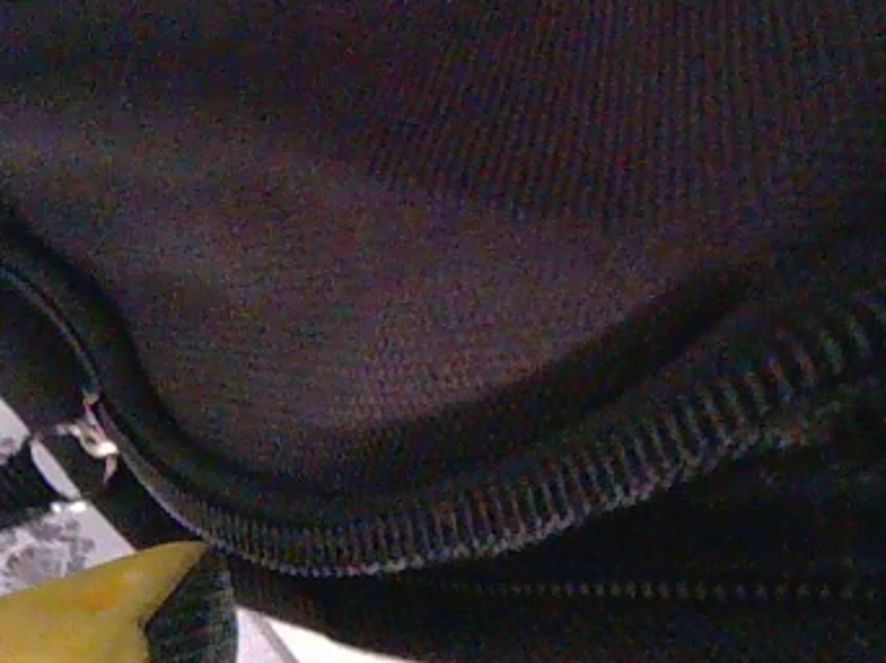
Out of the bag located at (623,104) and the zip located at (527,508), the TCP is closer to the zip.
